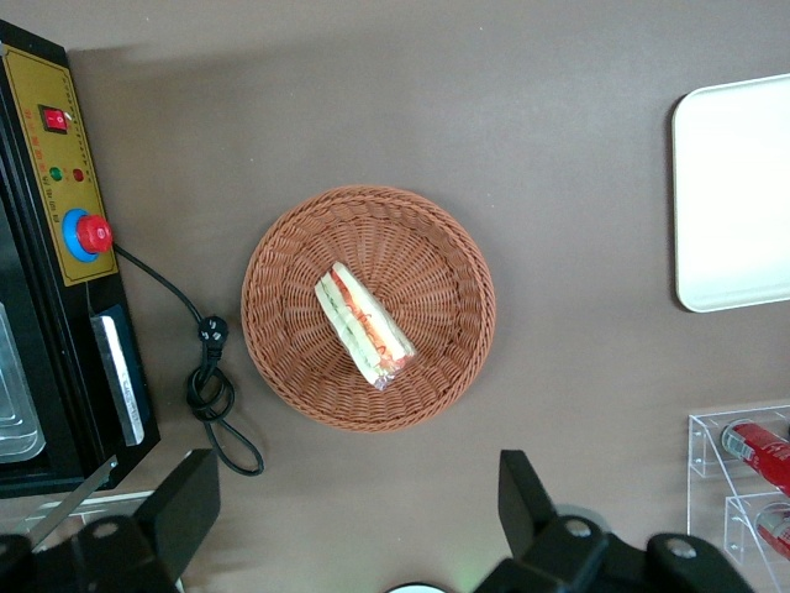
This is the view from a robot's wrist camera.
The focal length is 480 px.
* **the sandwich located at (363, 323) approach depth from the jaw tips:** 35.3 cm
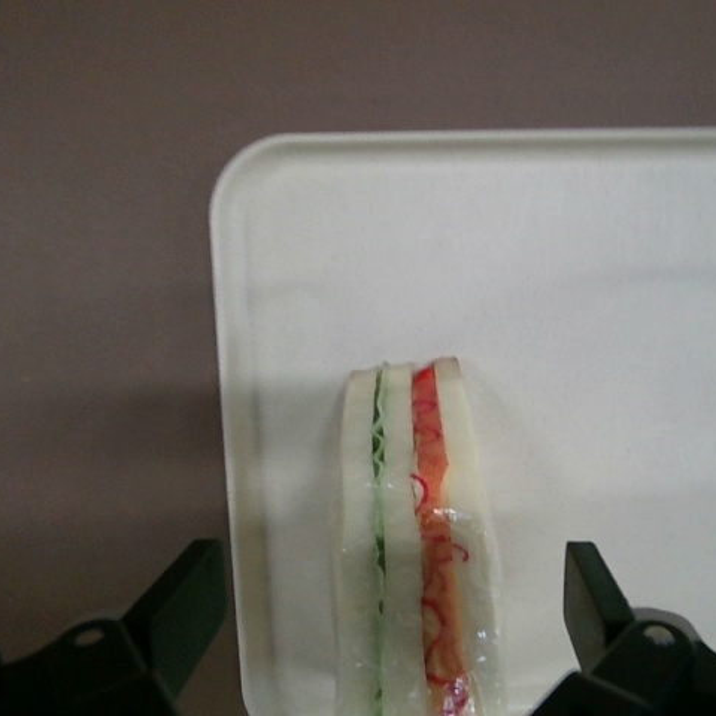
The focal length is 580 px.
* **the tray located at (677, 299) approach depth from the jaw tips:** 10.5 cm
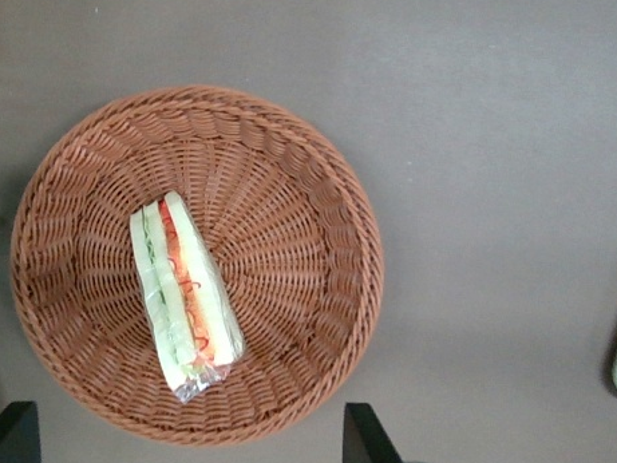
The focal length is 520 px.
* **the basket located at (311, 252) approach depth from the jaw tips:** 28.0 cm
